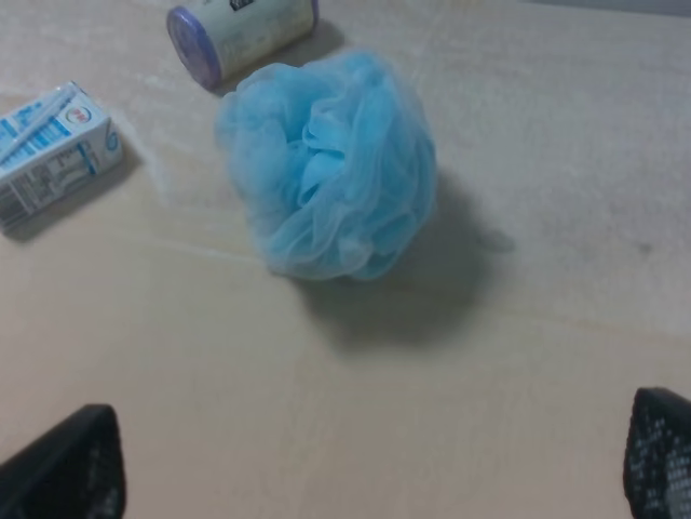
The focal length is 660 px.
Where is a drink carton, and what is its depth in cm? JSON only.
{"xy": [49, 151], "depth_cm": 47.0}
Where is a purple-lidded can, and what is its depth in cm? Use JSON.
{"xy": [239, 32], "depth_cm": 53.7}
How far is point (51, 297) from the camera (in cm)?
44.0
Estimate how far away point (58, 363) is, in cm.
41.0
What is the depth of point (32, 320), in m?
0.430
